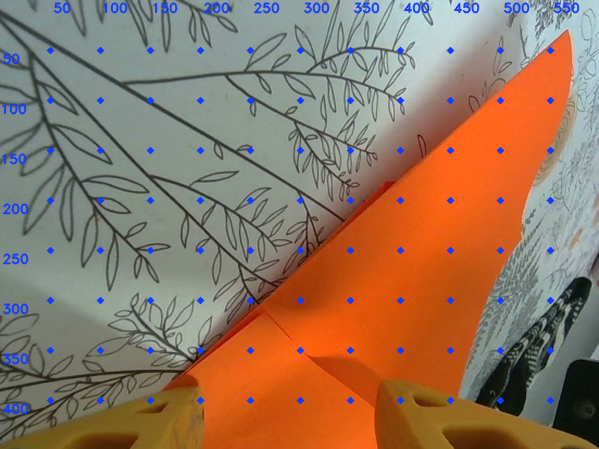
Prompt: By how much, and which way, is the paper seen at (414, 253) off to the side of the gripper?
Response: Right 0.035 meters

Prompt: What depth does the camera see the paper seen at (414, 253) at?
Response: 0.119 meters

